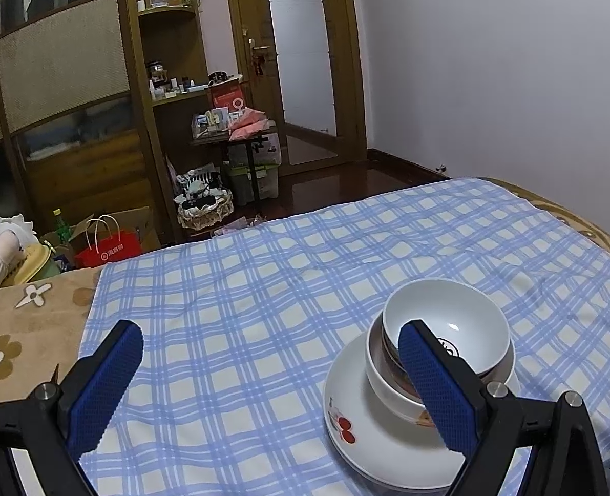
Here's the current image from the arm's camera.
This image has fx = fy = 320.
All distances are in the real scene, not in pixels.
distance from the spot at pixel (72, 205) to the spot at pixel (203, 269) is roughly 1.21 m
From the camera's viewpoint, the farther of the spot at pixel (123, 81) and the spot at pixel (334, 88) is the spot at pixel (334, 88).
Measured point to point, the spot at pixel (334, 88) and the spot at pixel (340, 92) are 0.05 m apart.
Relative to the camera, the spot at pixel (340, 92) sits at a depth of 2.09 m.
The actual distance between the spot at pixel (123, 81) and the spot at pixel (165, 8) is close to 0.38 m.
